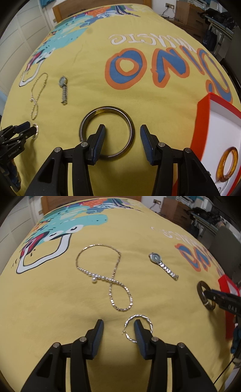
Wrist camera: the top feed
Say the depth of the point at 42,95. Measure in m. The point at 42,95 sits about 0.167 m away.
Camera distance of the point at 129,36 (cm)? About 24.8 cm.
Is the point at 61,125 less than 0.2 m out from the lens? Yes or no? Yes.
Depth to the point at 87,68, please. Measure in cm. The depth is 18.0 cm.
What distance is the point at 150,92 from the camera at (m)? Estimated at 0.143 m.
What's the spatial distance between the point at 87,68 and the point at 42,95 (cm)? 13.7 cm or so.
